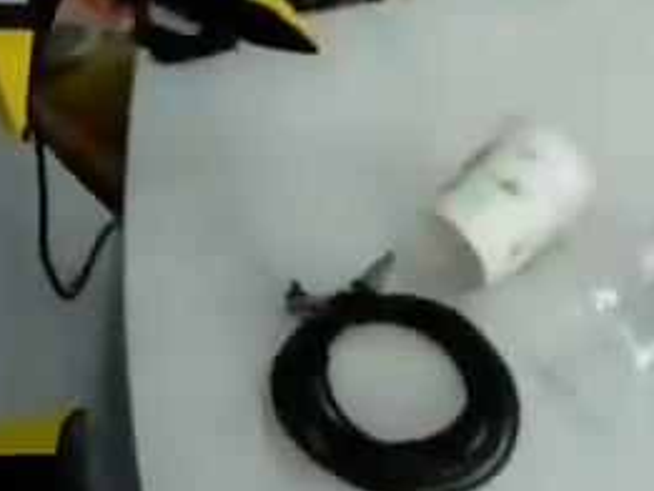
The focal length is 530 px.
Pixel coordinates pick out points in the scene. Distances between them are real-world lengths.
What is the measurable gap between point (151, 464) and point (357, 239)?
173 millimetres

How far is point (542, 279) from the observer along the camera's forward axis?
27.9cm

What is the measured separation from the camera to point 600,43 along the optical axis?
1.574 ft

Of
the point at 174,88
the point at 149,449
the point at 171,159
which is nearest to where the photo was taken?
the point at 149,449

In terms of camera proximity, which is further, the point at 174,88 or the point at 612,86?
the point at 174,88

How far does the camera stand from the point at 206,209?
34.8 centimetres

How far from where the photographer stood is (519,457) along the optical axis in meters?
0.211

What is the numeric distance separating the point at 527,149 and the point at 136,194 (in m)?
0.264

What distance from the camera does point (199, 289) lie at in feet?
0.981

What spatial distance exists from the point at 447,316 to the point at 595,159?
0.618ft

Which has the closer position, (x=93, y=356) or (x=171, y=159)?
(x=93, y=356)

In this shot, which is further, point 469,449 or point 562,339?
point 562,339

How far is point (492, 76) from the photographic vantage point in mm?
442

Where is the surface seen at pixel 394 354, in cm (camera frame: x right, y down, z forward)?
(3.2, 5.4, 25.7)

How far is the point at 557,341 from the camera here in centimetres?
25.0

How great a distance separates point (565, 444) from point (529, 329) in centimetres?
6.7

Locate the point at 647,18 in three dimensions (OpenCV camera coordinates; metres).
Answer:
(0.396, -0.277, 0.531)

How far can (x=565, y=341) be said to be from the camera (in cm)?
24.8

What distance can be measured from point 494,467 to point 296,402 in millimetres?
90

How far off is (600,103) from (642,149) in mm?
69

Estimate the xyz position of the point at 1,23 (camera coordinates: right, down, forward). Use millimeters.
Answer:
(-134, -83, 171)

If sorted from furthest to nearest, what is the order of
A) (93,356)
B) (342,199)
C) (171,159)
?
(171,159) > (342,199) > (93,356)

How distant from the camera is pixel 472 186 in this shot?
10.06 inches
